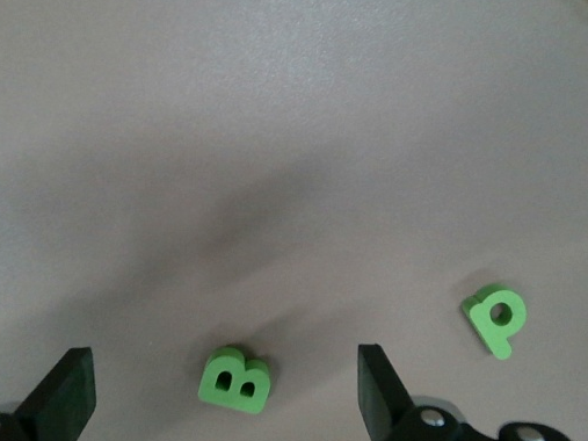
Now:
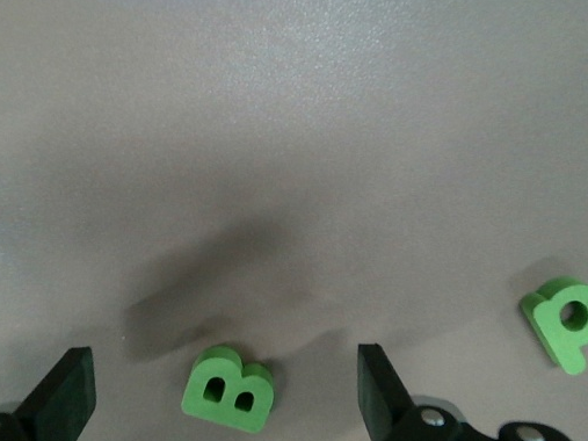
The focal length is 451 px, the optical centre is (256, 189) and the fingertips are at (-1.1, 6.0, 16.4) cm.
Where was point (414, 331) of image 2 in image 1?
[379, 327]
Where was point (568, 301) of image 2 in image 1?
[496, 302]
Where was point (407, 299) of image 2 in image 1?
[373, 302]
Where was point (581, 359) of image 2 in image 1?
[508, 347]
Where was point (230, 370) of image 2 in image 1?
[236, 365]
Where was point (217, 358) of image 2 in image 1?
[225, 356]
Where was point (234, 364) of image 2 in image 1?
[239, 361]
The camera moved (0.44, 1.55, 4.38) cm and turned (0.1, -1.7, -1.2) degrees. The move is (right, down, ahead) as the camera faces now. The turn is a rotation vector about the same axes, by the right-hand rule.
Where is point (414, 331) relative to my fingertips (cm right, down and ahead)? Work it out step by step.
Match in image 1: (379, 327)
Lens distortion: small
Corrected for the turn = (379, 327) rotated by (-0.1, 1.7, 1.2) degrees = (391, 332)
Shift in x = 391 - 414 = -23 px
Pixels from centre = 391 - 256 = 135 px
Depth = (focal length * move right - pixels from centre * move ahead) / shift = (451 * 0.44 - 135 * 4.38) / (-23) = (198.44 - 591.3) / (-23) = -392.86 / (-23) = 17.1 cm
Right of the camera = (x - centre x) * depth / focal length = (414 - 256) * 17.1 / 451 = 6.0 cm
Down from the camera = (y - centre y) * depth / focal length = (331 - 189) * 17.1 / 451 = 5.4 cm
Offset = (right, down, depth) - fingertips = (6.0, 5.4, 17.1) - (-1.1, 6.0, 16.4) = (7.1, -0.6, 0.7) cm
Is that point where the fingertips would close? no
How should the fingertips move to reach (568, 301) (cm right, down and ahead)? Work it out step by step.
Match in image 1: (496, 302)
Lens distortion: small
Corrected for the turn = (496, 302) rotated by (-0.1, 1.7, 1.2) degrees = (511, 310)
Shift in x = 511 - 568 = -57 px
Pixels from centre = 511 - 256 = 255 px
Depth = (focal length * move right - pixels from centre * move ahead) / shift = (451 * 0.44 - 255 * 4.38) / (-57) = (198.44 - 1116.9) / (-57) = -918.46 / (-57) = 16.1 cm
Right of the camera ~ 11.3 cm
Down from the camera ~ 4.1 cm
Offset = (right, down, depth) - fingertips = (11.3, 4.1, 16.1) - (-1.1, 6.0, 16.4) = (12.4, -1.9, -0.3) cm
Is that point where the fingertips would close? no
